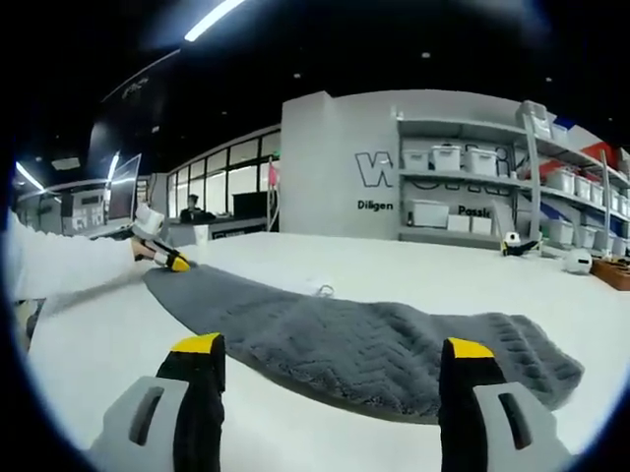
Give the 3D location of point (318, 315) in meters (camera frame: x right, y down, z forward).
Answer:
(-0.011, 0.092, 0.269)

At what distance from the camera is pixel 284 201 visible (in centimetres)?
295.7

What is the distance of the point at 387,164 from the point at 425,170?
66.0 centimetres

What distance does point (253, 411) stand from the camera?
11.4 centimetres

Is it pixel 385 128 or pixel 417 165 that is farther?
pixel 385 128

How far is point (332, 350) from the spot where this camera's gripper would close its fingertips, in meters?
0.082

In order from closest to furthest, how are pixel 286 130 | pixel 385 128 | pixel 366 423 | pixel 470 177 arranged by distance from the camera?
pixel 366 423 < pixel 470 177 < pixel 385 128 < pixel 286 130

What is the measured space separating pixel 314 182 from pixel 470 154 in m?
1.962

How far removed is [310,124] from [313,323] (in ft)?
9.645

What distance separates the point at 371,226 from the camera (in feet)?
8.567

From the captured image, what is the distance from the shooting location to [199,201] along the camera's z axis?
4.732 meters

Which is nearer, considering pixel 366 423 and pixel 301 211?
pixel 366 423

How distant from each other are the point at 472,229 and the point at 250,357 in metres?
2.230

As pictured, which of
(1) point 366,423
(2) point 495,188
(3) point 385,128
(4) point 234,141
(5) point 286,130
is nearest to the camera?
(1) point 366,423

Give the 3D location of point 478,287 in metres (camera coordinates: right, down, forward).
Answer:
(0.313, 0.085, 0.338)

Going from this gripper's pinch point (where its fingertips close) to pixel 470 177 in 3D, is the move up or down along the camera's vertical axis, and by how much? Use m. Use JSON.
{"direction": "up", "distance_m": 0.677}

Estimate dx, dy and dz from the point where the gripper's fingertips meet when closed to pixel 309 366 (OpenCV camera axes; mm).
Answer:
(-26, 53, 38)

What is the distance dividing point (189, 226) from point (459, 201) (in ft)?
10.685

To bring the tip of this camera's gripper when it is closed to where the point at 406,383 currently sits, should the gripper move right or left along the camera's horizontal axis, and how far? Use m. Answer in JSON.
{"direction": "right", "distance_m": 0.055}

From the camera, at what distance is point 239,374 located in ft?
0.506

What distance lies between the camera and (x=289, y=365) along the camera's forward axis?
0.168 m

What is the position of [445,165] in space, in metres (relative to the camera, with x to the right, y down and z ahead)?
(1.087, -0.738, 1.578)

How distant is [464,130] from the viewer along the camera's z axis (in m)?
1.598

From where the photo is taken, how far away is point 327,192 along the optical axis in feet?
8.979

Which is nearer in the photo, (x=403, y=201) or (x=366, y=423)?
(x=366, y=423)

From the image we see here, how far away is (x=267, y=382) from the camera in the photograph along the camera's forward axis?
0.149 metres

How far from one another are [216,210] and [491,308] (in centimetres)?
522.8
